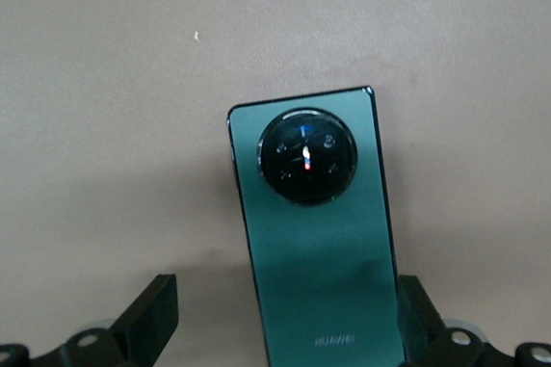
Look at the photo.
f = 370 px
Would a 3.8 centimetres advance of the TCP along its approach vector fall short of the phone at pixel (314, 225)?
no
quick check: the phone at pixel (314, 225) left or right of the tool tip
Right, that's it.
